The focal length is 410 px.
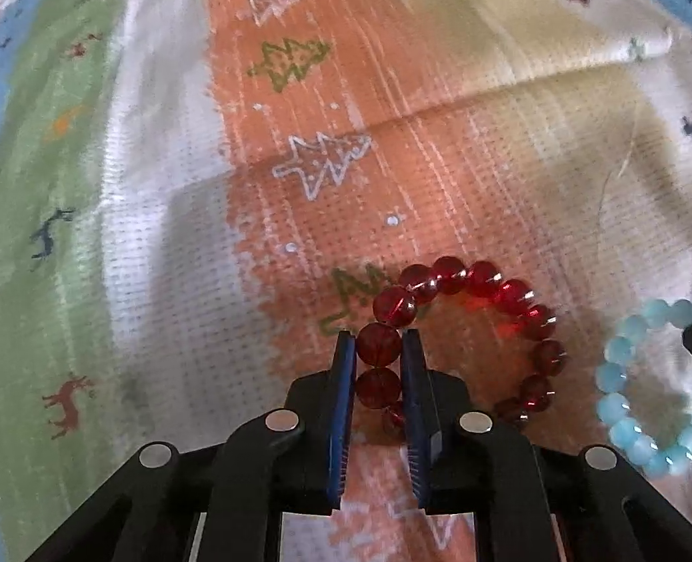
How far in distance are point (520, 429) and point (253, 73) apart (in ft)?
0.67

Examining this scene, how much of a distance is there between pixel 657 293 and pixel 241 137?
19.8 centimetres

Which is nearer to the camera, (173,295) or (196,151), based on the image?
(173,295)

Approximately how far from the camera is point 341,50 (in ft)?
0.62

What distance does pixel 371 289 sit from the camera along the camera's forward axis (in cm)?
15.1

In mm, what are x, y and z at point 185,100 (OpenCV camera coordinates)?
(-87, -93, 190)

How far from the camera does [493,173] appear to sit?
0.16 metres

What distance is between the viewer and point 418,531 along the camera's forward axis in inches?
4.79

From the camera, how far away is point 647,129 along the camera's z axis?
155mm

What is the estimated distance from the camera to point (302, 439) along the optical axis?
0.08 m

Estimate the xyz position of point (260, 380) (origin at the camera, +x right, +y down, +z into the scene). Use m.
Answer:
(-0.031, 0.036, 0.143)

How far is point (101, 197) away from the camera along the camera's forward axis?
174 millimetres

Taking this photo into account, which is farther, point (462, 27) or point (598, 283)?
point (462, 27)

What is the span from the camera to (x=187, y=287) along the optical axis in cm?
15.6

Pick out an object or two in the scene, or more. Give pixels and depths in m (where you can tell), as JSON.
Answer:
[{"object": "pale blue bead bracelet", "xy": [620, 404]}, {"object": "red bead bracelet", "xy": [476, 299]}, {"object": "colourful striped cloth", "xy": [437, 39], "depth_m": 0.184}]

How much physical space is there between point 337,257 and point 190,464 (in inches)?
3.87

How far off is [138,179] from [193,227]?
0.04 m
